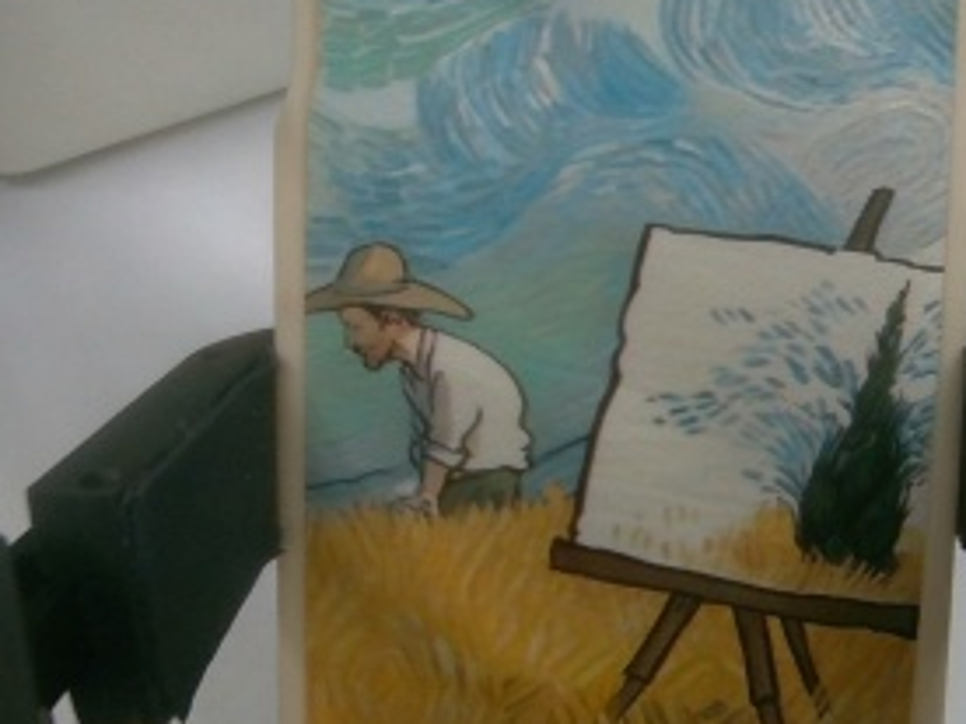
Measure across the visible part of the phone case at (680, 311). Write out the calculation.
Physical size ≈ 6.9 cm
Endpoints: (281, 311), (964, 311)
Size in pixels = 964 − 281 = 683 px
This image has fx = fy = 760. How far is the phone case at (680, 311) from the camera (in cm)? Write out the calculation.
Distance = focal length × physical size ÷ size in pixels = 760 × 6.9 ÷ 683 = 7.7 cm
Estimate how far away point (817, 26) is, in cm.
7.6
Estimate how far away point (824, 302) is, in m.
0.07
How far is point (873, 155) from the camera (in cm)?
7.5
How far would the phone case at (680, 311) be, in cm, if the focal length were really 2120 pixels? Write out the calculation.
Distance = focal length × physical size ÷ size in pixels = 2120 × 6.9 ÷ 683 = 21.4 cm
